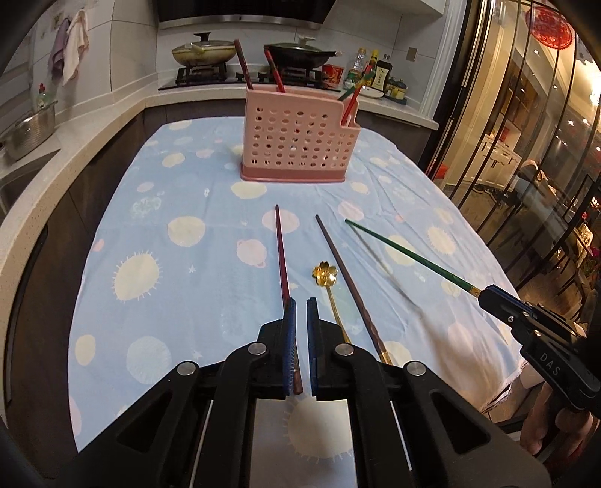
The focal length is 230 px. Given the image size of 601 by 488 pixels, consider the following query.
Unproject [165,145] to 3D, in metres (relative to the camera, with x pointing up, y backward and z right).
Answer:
(0.211, -0.404, -0.291)

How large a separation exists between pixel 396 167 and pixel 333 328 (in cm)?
52.1

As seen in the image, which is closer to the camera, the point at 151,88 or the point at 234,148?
the point at 234,148

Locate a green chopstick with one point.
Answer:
(413,256)

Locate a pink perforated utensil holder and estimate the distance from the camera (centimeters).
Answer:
[298, 144], 32.7 centimeters

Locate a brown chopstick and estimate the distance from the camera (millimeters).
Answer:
(346, 276), 257 millimeters

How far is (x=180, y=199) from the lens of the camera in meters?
0.30

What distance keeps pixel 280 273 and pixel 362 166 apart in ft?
1.10

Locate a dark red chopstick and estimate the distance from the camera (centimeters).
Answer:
[282,255], 26.3 centimeters

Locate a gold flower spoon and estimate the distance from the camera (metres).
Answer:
(326, 277), 0.246 metres

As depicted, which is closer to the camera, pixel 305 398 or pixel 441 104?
pixel 305 398

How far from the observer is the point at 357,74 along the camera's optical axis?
105.9cm

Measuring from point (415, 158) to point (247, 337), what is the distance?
125.3 centimetres

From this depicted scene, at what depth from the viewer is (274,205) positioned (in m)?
0.32

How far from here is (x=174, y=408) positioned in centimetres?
4.4

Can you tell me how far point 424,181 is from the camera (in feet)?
1.63

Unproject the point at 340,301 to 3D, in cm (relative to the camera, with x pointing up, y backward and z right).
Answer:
(-6.1, -23.6, 4.1)

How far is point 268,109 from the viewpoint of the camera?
27.6 centimetres

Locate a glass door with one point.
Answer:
[526, 149]

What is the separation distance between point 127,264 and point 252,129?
0.24 metres

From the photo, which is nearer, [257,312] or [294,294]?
[257,312]

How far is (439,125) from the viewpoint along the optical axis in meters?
0.96

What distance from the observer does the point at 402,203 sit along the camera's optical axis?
0.40 meters
